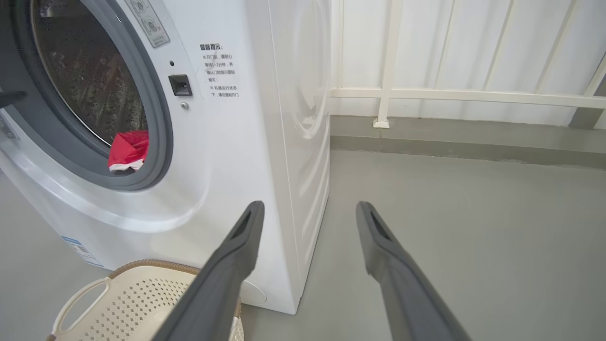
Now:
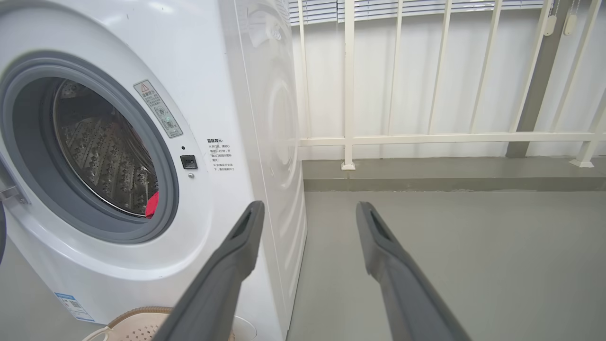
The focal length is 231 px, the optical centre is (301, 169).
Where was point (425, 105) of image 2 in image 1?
[485, 54]
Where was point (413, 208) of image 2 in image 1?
[452, 176]
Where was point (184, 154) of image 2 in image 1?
[174, 73]
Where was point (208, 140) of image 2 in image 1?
[201, 46]
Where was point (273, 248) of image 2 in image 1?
[291, 210]
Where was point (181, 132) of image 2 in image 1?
[167, 39]
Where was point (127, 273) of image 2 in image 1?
[125, 222]
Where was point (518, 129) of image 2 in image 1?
[596, 92]
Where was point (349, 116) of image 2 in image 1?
[389, 63]
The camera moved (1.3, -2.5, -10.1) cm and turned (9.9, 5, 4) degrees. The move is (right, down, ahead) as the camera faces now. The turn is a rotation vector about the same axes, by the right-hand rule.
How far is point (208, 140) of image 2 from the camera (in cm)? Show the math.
Same point in image 1: (201, 46)
Lens distortion: small
With the camera's turn undone = (201, 46) rotated by (-9.9, -5, -4) degrees = (177, 97)
Shift in y = 97 - 140 = -43 px
Pixels from centre = 97 - 169 = -72 px
Depth = (focal length * move down - pixels from centre * move ahead) / shift = (231 * (-2.5) - (-72) * (-10.1)) / (-43) = (-577.5 - 727.2) / (-43) = -1304.7 / (-43) = 30.3 cm
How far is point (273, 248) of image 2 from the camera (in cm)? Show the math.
Same point in image 1: (291, 210)
Lens distortion: small
With the camera's turn undone = (291, 210) rotated by (-9.9, -5, -4) degrees = (274, 255)
Shift in y = 255 - 248 = 7 px, too small to triangulate
Depth by eye ~ 42.5 cm
